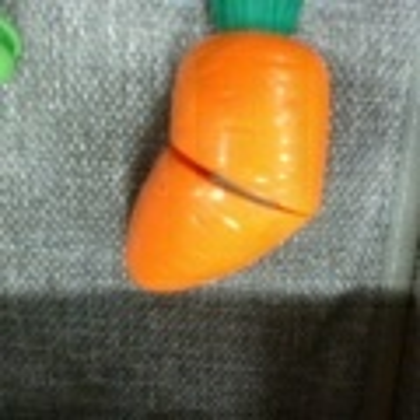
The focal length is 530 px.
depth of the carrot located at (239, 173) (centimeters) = 10.5
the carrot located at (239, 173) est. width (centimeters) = 3.3
